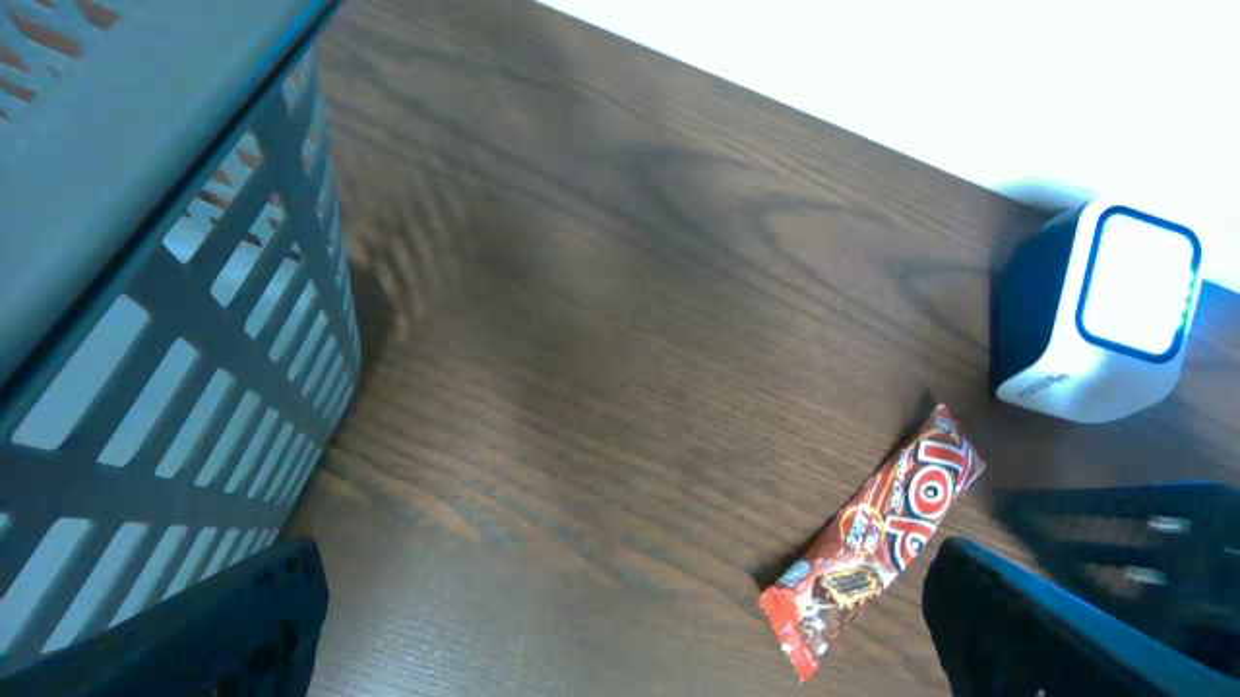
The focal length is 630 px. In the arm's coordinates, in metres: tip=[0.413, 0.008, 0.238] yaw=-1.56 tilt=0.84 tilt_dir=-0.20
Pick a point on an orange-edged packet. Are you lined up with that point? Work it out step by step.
Orange-edged packet: pixel (872, 541)
Spot straight below the gripper: (510, 581)
Error right in the image ≈ 0.194 m
Error up in the image ≈ 0.022 m
Image right, in the arm's axes = (cos(yaw), sin(yaw)) = (cos(-1.56), sin(-1.56)) = (0.011, -1.000)
Image up, in the arm's axes = (-sin(yaw), cos(yaw)) = (1.000, 0.011)
Move = error right × image right + error up × image up = 0.194 × (0.011, -1.000) + 0.022 × (1.000, 0.011) = (0.024, -0.194) m
Target = tip + move = (0.413, 0.008) + (0.024, -0.194) = (0.437, -0.186) m
Distance to move = √(0.024² + (-0.194)²) = 0.195 m
Lined up (within 0.02 m)? 0.195 ≥ 0.02, so no
